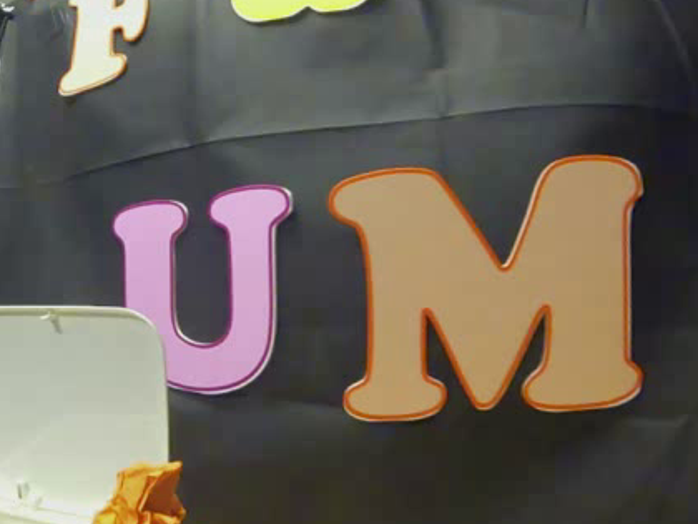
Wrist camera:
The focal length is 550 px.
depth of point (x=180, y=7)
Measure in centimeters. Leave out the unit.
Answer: 85.7
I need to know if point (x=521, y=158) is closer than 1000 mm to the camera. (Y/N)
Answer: Y
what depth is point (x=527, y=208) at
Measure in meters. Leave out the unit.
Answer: 0.593
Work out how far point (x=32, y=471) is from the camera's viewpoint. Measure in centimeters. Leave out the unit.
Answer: 32.3
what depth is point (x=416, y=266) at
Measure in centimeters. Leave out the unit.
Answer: 62.3
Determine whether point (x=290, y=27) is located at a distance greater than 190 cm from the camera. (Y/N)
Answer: N
